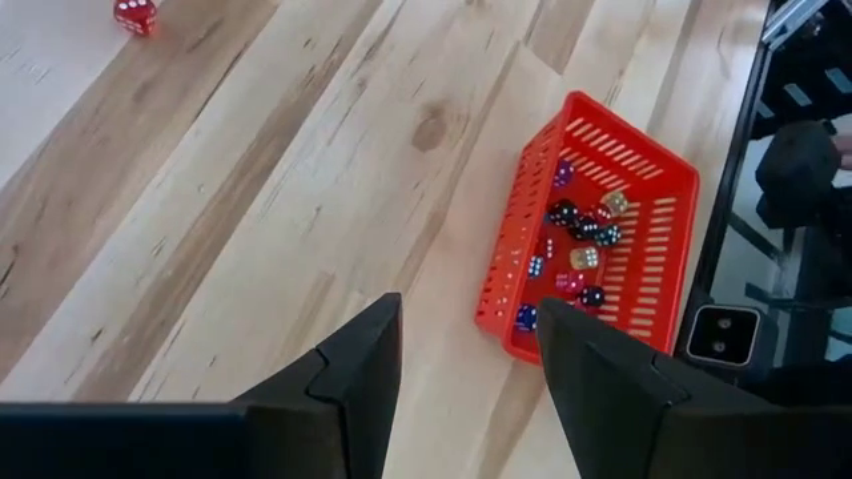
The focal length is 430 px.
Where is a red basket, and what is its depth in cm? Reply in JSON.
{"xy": [513, 253], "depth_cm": 23.9}
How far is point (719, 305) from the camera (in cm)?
32.3
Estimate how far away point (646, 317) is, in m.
0.27
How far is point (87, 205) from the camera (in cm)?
19.5
